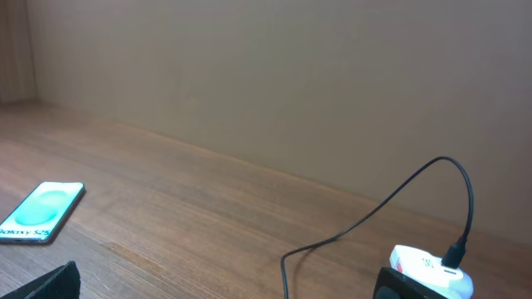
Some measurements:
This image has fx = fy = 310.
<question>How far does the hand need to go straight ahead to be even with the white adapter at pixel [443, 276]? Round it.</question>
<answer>13 cm</answer>
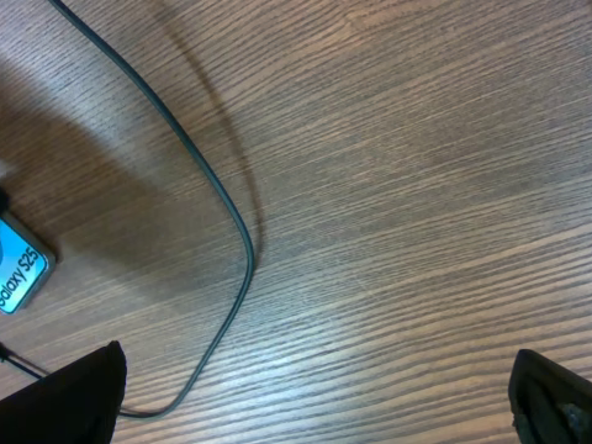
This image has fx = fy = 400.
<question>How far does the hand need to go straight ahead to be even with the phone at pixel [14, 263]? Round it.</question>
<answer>14 cm</answer>
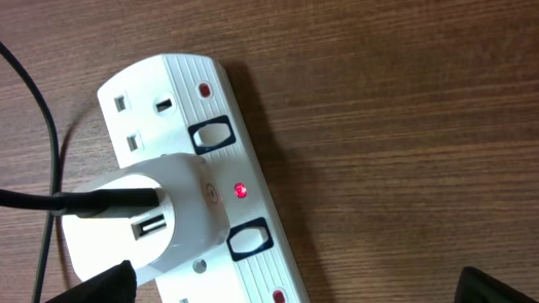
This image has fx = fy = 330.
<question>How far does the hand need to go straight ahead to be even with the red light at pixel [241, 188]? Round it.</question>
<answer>7 cm</answer>
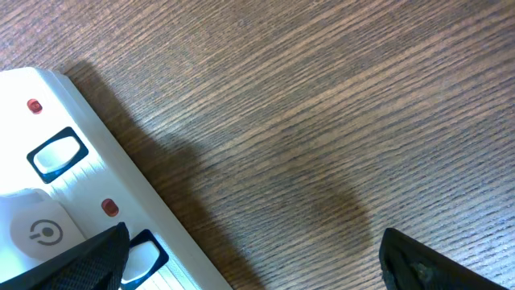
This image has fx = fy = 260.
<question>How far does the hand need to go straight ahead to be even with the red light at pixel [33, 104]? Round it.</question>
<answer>3 cm</answer>
